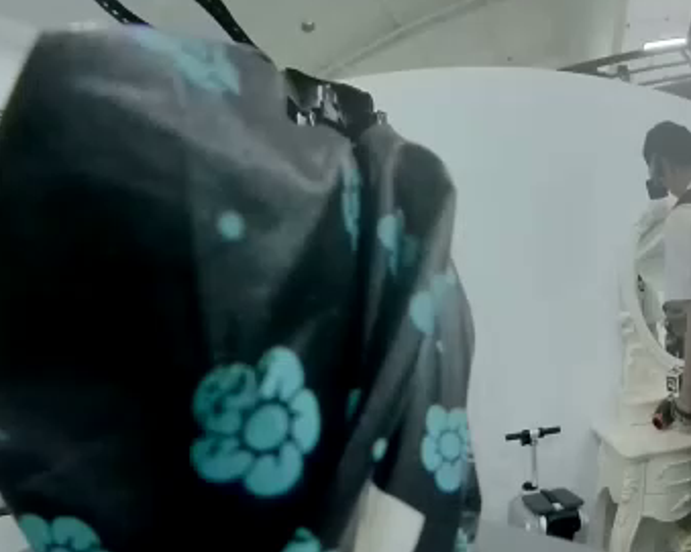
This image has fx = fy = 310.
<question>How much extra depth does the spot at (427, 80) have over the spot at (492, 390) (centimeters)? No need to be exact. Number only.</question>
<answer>62</answer>
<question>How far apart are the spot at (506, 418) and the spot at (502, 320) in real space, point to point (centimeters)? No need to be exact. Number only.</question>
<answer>50</answer>
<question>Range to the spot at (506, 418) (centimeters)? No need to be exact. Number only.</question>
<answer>150</answer>
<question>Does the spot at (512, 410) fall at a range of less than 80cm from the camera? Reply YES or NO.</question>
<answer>NO</answer>
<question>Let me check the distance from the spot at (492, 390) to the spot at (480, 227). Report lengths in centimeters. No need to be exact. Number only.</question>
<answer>88</answer>
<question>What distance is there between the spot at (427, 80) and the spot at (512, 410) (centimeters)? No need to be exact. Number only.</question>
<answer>218</answer>
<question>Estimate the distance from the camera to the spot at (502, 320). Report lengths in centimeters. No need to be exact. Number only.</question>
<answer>165</answer>
